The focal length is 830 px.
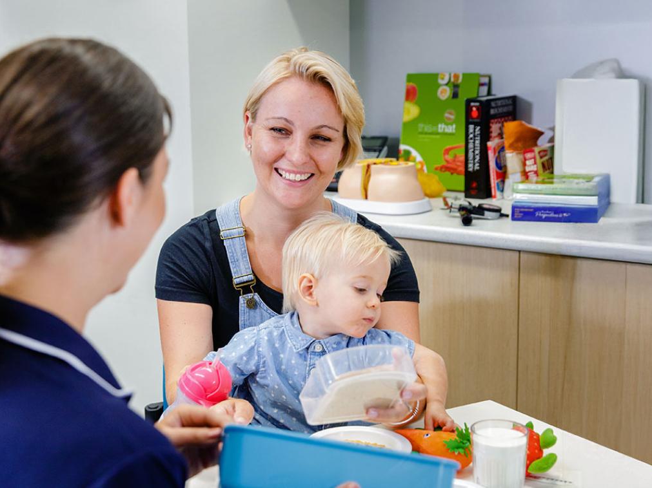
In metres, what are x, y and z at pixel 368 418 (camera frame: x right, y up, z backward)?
(0.06, -0.25, -1.19)

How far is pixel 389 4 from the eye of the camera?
3.14 meters

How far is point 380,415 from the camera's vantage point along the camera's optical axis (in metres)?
1.20

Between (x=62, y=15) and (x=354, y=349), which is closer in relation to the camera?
(x=354, y=349)

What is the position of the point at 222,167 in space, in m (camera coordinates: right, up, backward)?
(-0.34, 0.25, -2.73)

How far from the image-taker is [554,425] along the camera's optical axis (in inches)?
91.1

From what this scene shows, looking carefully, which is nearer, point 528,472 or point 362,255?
point 528,472

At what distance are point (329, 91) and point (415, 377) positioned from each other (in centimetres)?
78

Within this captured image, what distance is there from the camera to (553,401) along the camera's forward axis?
7.53 feet

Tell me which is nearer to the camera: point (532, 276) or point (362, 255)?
point (362, 255)

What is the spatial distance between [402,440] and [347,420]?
0.12 m

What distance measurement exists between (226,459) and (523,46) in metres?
2.27

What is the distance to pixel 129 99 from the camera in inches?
31.0

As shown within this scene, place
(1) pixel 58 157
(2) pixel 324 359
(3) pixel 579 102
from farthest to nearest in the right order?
1. (3) pixel 579 102
2. (2) pixel 324 359
3. (1) pixel 58 157

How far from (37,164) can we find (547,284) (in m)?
1.75

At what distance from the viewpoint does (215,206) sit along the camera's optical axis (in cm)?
272

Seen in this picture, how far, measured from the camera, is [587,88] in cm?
259

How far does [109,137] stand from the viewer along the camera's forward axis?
76cm

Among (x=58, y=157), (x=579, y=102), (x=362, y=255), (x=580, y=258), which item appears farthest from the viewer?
(x=579, y=102)

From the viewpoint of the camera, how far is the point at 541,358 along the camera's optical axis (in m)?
2.30

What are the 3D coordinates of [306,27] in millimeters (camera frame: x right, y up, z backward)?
(-73, 790, -3012)

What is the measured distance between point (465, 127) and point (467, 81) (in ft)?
0.84

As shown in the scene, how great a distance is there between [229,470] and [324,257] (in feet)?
2.23
